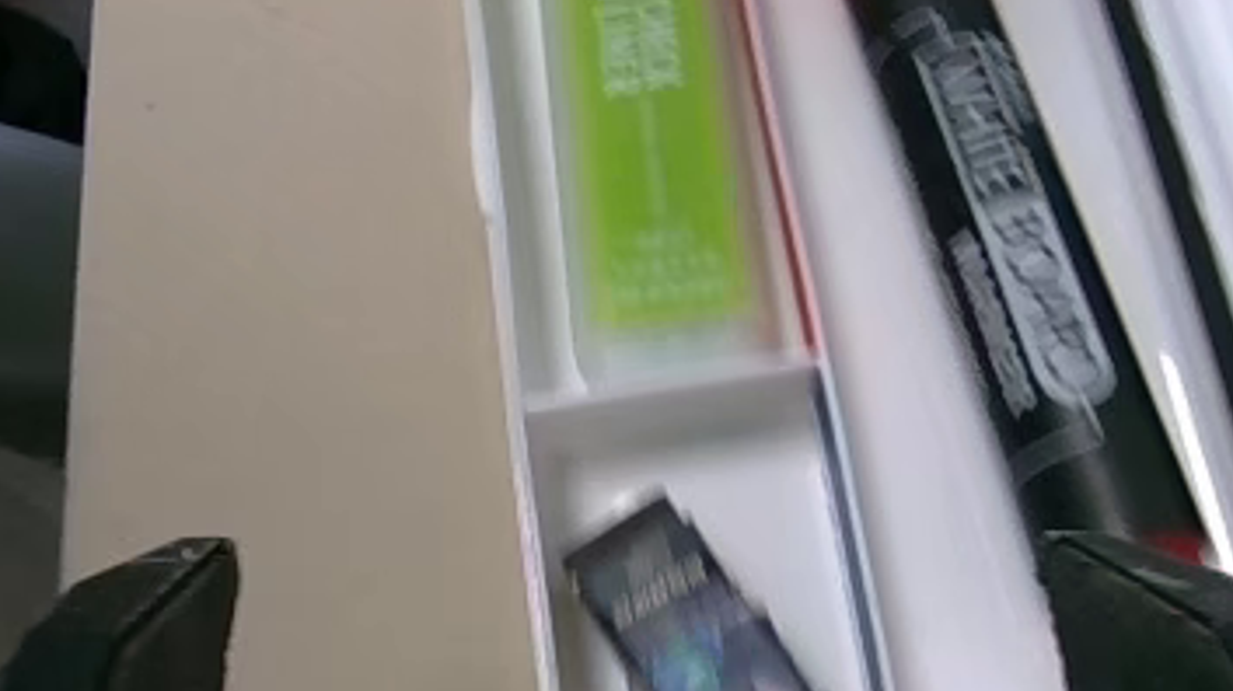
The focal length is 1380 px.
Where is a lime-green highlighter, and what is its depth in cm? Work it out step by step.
Location: (644, 92)
Endpoints: (547, 40), (732, 23)
Apparent span = sqrt((732 - 547)^2 + (40 - 23)^2) = 186 px
True span: about 2.5 cm
Distance from the camera = focal length * true span / apparent span = 1380 * 2.5 / 186 = 18.5 cm
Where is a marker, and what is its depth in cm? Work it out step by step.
Location: (1063, 389)
Endpoints: (924, 209), (1054, 157)
Apparent span = sqrt((1054 - 924)^2 + (209 - 157)^2) = 140 px
True span: about 1.6 cm
Distance from the camera = focal length * true span / apparent span = 1380 * 1.6 / 140 = 15.8 cm
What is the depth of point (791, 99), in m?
0.189
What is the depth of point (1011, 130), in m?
0.167
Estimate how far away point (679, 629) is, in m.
0.155
